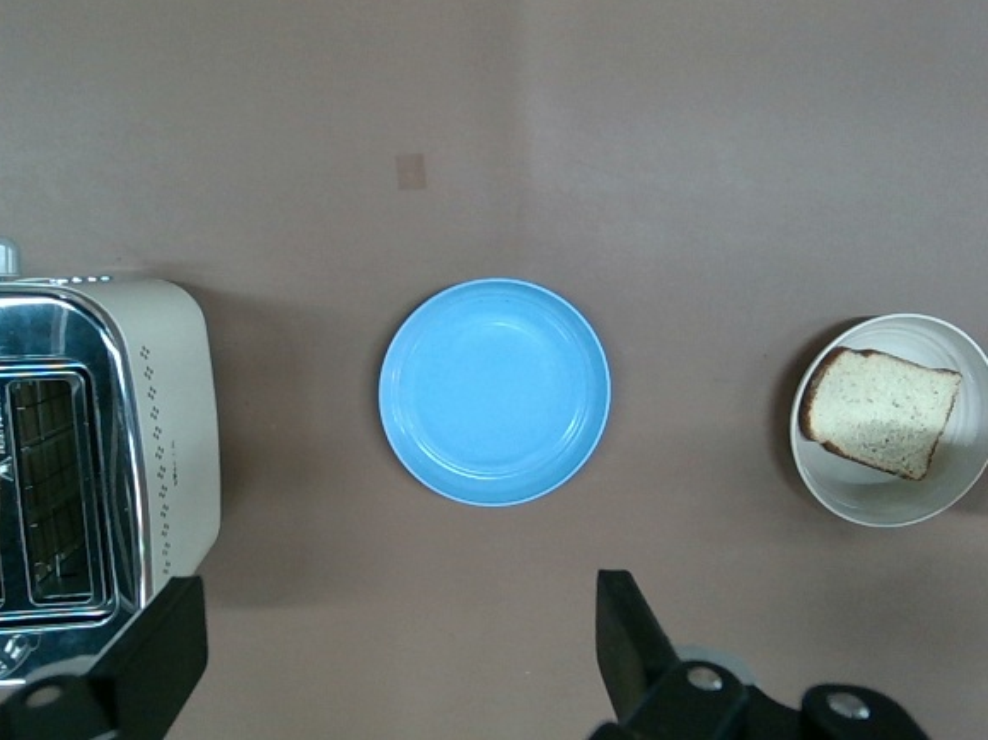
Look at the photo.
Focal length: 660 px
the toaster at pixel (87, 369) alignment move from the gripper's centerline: 7.9 inches left, 1.0 inches up
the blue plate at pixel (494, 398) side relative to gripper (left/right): right
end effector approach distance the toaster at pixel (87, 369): 8.9 inches
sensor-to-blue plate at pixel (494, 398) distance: 23.0 inches
